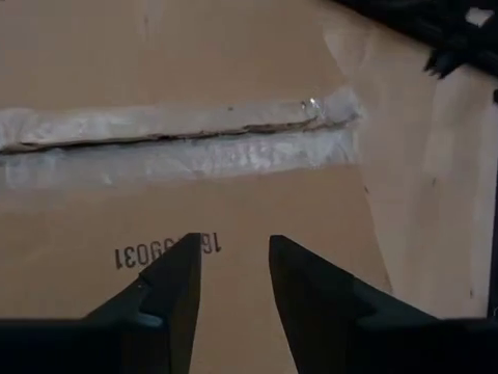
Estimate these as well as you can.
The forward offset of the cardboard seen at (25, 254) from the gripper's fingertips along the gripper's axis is 3.0 in.
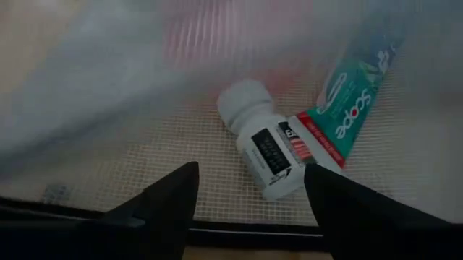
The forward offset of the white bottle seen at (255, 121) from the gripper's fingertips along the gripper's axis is 2.0 in.
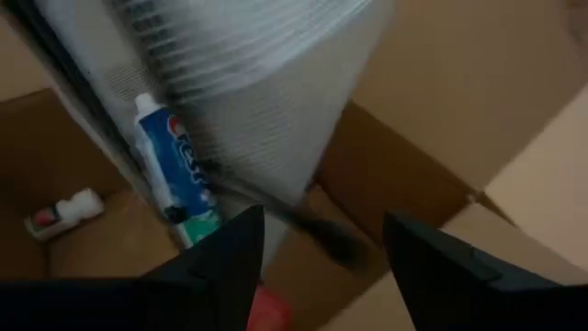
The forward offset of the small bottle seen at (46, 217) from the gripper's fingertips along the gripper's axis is 8.6 in.
